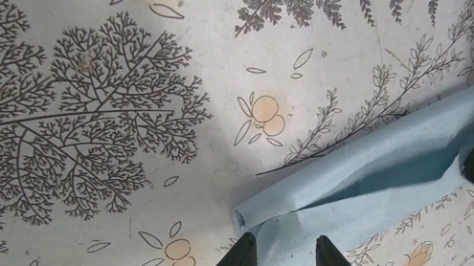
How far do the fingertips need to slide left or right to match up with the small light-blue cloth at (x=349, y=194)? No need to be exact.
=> Right 25 millimeters
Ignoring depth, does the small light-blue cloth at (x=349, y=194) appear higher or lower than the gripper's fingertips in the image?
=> Higher
